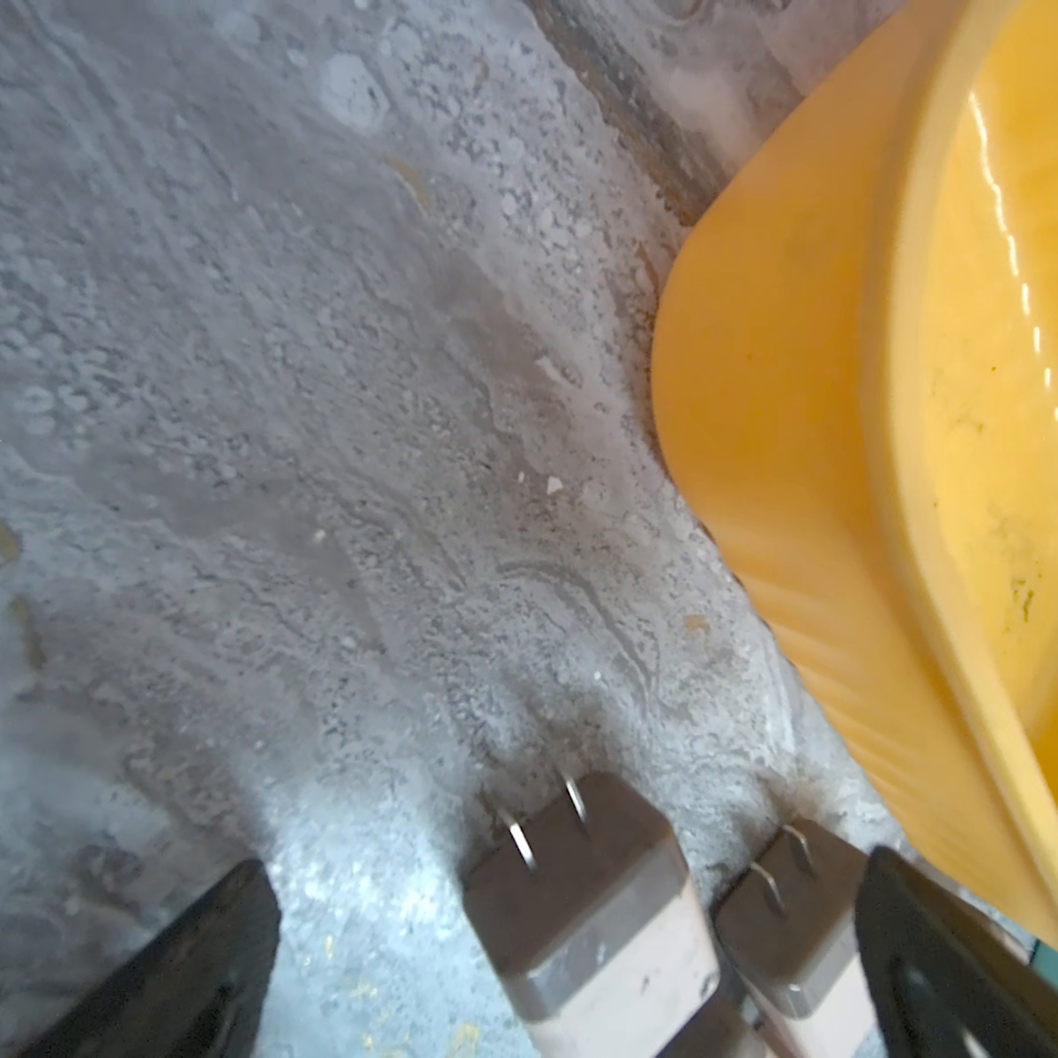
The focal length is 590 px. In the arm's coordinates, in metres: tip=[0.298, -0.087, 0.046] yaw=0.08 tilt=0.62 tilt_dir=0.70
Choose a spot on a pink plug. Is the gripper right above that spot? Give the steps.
Pink plug: pixel (590, 915)
Going straight down, the gripper lands at: (488, 786)
Gap right in the picture ≈ 0.009 m
Gap up in the picture ≈ -0.013 m
Picture right, in the arm's axes = (cos(yaw), sin(yaw)) = (cos(0.08), sin(0.08)) = (0.997, 0.080)
Picture up, in the arm's axes = (-sin(yaw), cos(yaw)) = (-0.080, 0.997)
Move = gap right × picture right + gap up × picture up = 0.009 × (0.997, 0.080) + (-0.013) × (-0.080, 0.997) = (0.010, -0.012) m
Target = tip + move = (0.298, -0.087) + (0.010, -0.012) = (0.308, -0.099) m
Length of the move = √(0.010² + (-0.012)²) = 0.016 m
Lined up (within 0.02 m)? 0.016 < 0.02, so yes
